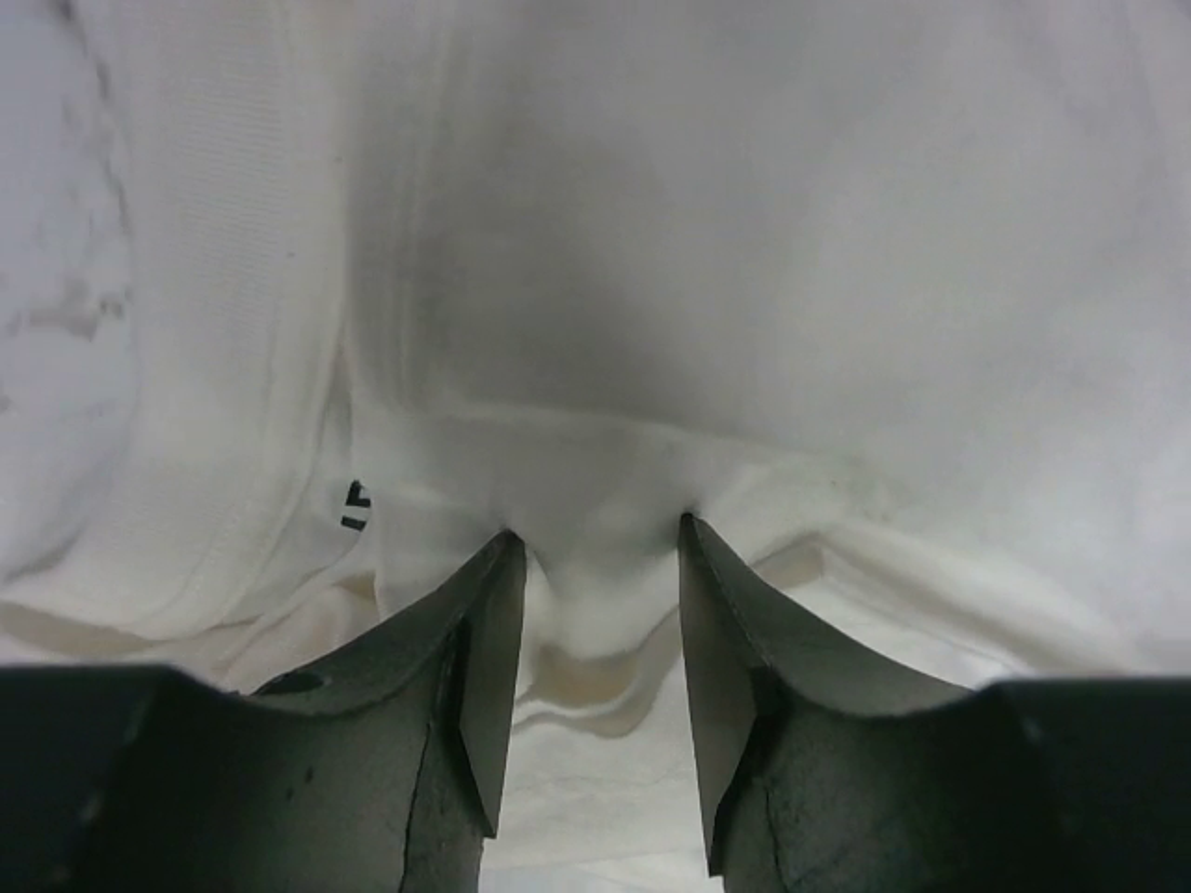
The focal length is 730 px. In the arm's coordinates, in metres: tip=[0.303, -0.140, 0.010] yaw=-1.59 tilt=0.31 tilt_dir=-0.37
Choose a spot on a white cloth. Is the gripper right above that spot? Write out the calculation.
White cloth: pixel (821, 274)
Spot straight below the gripper: (597, 540)
Error right in the picture: about 0.038 m
Error up in the picture: about 0.055 m
Picture right, in the arm's axes = (cos(yaw), sin(yaw)) = (cos(-1.59), sin(-1.59)) = (-0.019, -1.000)
Picture up, in the arm's axes = (-sin(yaw), cos(yaw)) = (1.000, -0.019)
Move = error right * picture right + error up * picture up = 0.038 * (-0.019, -1.000) + 0.055 * (1.000, -0.019) = (0.054, -0.039) m
New position = tip + move = (0.303, -0.140) + (0.054, -0.039) = (0.357, -0.179) m
Distance to move = sqrt(0.054^2 + (-0.039)^2) = 0.067 m
Lined up (within 0.02 m)? 0.067 >= 0.02, so no
